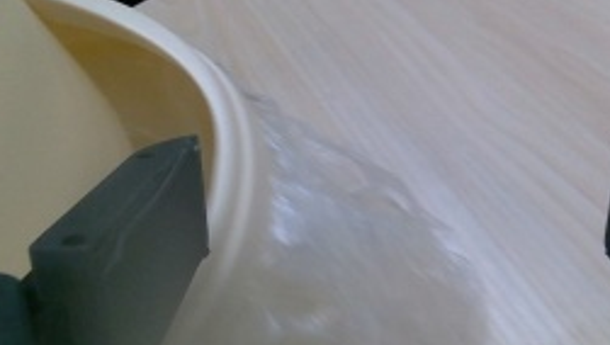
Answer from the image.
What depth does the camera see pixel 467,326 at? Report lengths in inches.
Its depth is about 9.4 in.
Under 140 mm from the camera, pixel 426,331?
No
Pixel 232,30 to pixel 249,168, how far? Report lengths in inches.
It comes to 10.7 in.
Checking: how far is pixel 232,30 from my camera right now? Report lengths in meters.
Maybe 0.390 m.
